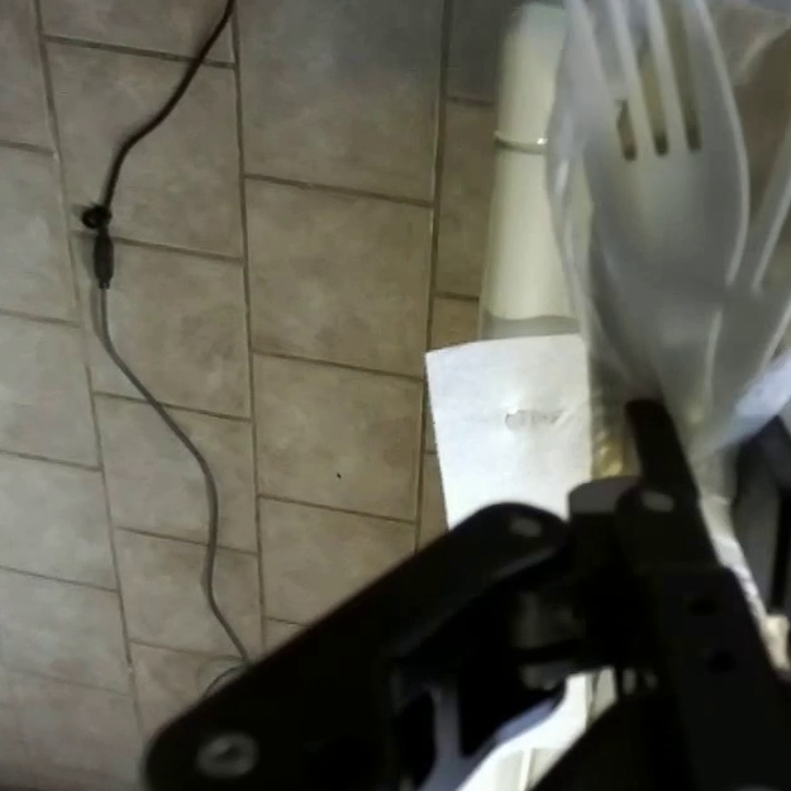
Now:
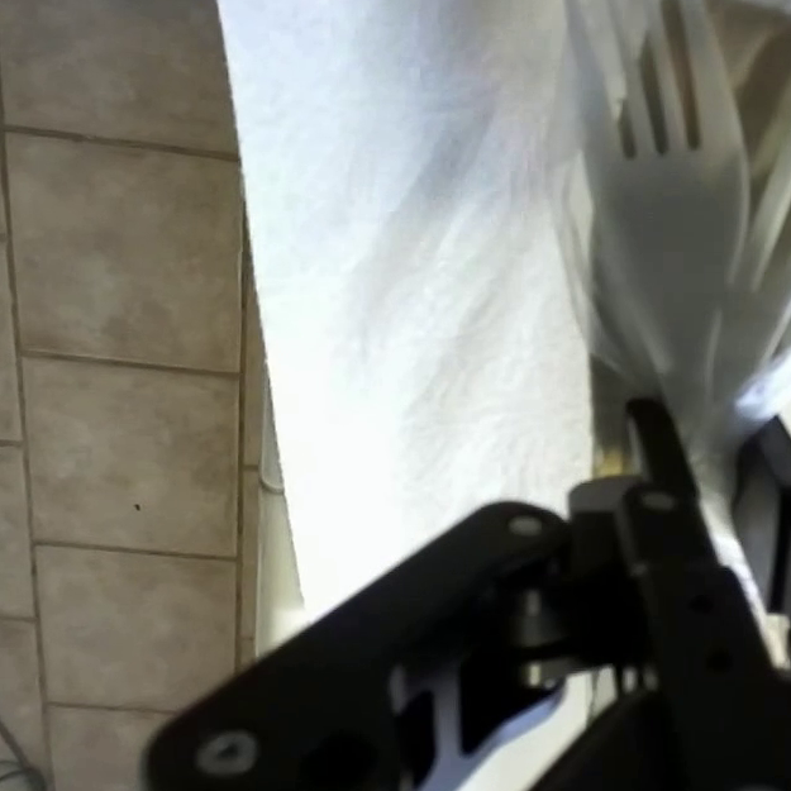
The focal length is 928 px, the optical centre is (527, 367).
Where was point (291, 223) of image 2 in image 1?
hidden
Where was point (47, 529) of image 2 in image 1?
[268, 487]
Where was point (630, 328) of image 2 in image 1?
moved
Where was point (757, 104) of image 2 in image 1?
moved
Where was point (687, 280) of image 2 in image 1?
moved
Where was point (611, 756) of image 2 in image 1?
on the gripper
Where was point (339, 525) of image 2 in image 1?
hidden
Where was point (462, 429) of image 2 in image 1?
hidden
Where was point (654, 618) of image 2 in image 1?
on the gripper
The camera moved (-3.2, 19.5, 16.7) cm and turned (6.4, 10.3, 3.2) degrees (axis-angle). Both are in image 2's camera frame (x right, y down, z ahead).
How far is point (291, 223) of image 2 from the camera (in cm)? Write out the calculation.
Match in image 1: hidden, so can't triangulate
Depth by eye ≈ 28.9 cm
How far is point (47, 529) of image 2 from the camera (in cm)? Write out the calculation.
Match in image 1: (268, 487)
Lens distortion: small
With the camera's turn undone = (268, 487) rotated by (-6.4, -10.3, -3.2) degrees = (79, 628)
Disparity in y = 628 - 529 = 99 px
Pixels from centre = 628 - 367 = 261 px
Depth = (focal length × move down - pixels from centre × move ahead) / disparity = (928 × 19.5 - 261 × 16.7) / 99 = (18096 - 4358.7) / 99 = 13737.3 / 99 = 138.8 cm
